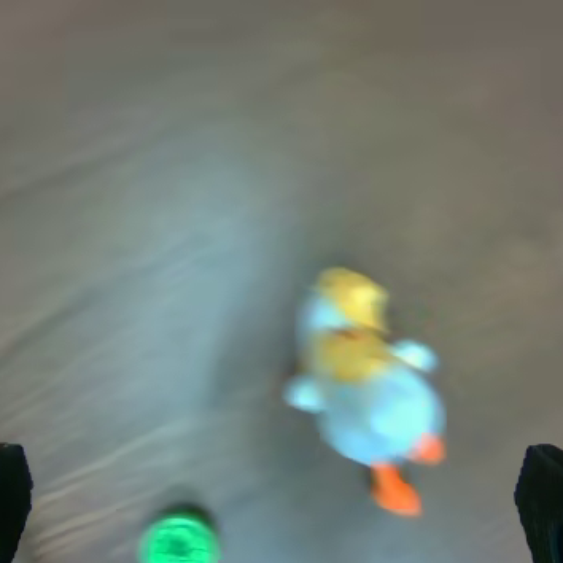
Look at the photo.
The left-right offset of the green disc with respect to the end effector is 6.2cm left.
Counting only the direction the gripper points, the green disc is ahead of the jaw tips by 18.2cm.
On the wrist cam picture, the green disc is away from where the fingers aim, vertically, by 25.3cm down.
